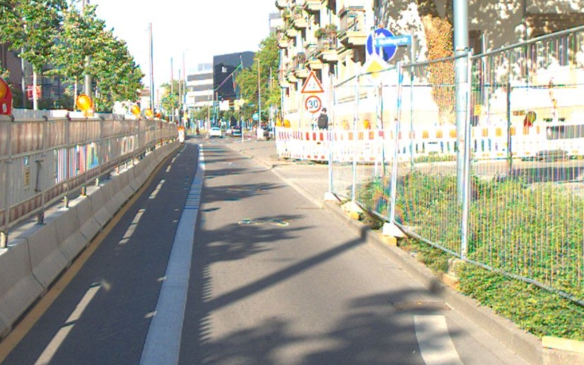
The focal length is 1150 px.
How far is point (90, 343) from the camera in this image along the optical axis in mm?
8192

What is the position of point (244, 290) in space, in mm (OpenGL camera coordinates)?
(-452, -974, -10992)

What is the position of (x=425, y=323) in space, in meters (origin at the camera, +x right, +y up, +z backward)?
(1.04, -1.05, -9.19)

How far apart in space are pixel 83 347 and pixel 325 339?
1.75 meters

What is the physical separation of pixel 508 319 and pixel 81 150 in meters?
7.74

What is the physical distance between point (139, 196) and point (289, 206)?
12.6 feet

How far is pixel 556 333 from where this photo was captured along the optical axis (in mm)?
7777

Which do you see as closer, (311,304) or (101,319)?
(101,319)

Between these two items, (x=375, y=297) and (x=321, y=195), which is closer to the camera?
(x=375, y=297)

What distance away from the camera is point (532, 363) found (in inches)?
307

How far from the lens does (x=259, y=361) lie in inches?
300

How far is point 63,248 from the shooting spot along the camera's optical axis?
12.5 meters

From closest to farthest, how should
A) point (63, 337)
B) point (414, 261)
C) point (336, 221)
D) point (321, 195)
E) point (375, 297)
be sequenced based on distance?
point (63, 337)
point (375, 297)
point (414, 261)
point (336, 221)
point (321, 195)

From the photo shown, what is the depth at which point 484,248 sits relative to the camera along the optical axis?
10411mm

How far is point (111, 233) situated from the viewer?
16.1m

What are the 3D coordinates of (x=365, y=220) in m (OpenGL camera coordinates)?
(1.08, -0.53, -17.19)

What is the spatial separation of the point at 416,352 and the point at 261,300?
2554mm

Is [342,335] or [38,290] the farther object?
[38,290]

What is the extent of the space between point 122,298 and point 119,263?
241 cm

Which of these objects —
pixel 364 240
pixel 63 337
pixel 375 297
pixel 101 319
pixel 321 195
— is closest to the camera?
pixel 63 337

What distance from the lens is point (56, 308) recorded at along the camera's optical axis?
969cm

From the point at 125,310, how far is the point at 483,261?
3168mm

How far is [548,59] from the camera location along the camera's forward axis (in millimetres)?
41820
